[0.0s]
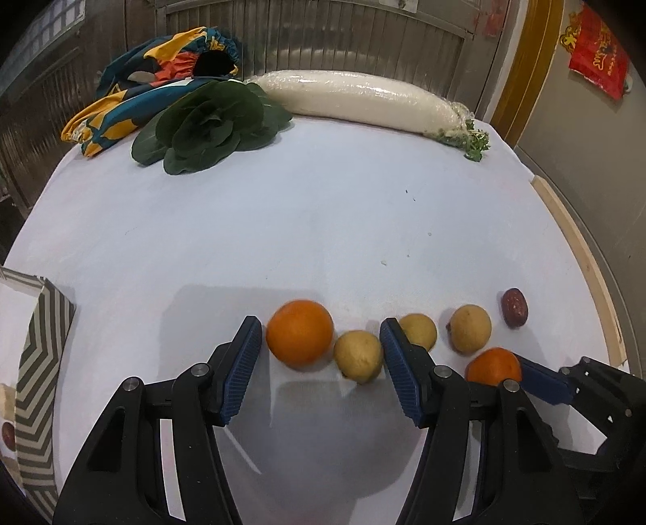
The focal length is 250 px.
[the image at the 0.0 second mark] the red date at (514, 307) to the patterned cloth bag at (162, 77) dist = 53 cm
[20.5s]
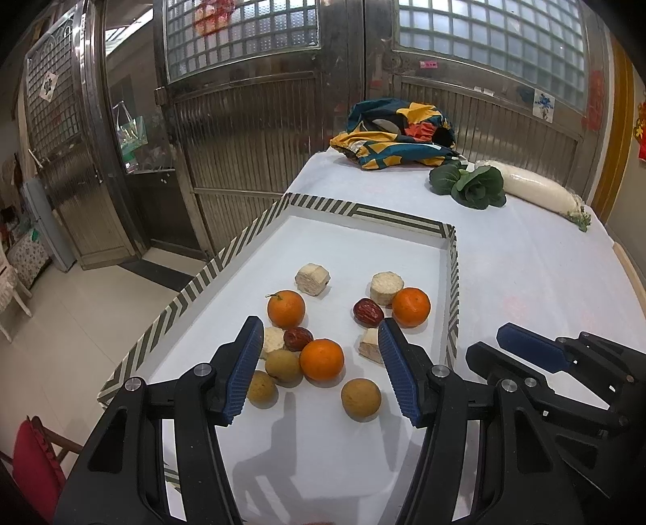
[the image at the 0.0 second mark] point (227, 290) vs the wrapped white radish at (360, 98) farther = the wrapped white radish at (360, 98)
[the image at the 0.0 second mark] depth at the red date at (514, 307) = 13 cm
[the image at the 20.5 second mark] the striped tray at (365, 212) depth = 30 cm
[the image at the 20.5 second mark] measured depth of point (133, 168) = 131 cm
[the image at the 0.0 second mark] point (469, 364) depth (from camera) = 12 cm
